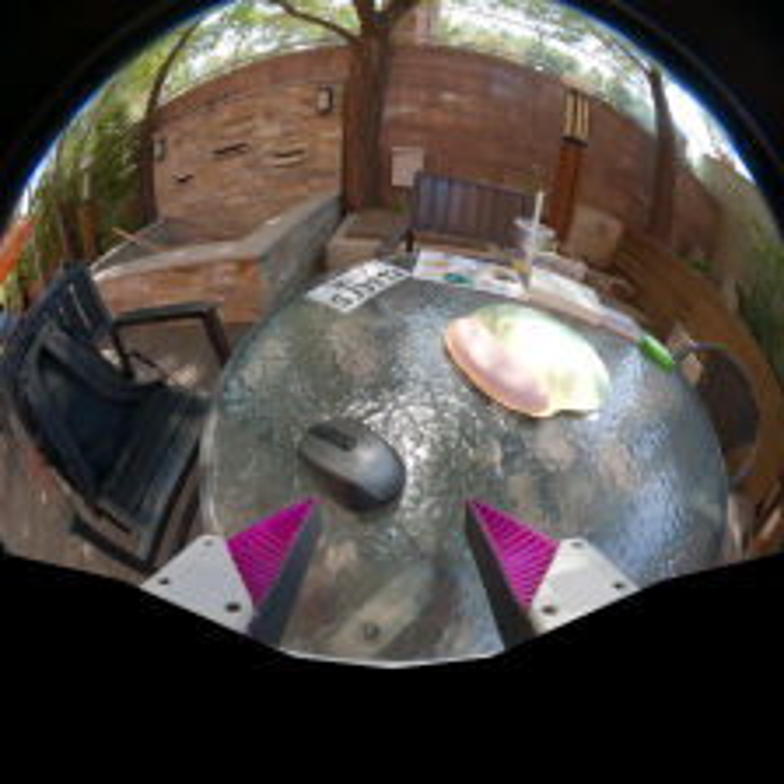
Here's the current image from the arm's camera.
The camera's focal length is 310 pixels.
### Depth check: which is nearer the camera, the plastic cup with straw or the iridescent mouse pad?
That would be the iridescent mouse pad.

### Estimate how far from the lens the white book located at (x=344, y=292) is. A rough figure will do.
The white book located at (x=344, y=292) sits about 18 inches away.

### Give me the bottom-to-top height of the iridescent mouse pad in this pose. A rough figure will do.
It stands 1 inch high.

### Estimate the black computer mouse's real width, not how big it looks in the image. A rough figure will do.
Best guess: 2 inches.

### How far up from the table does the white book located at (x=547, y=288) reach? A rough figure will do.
It stands 1 inch high.

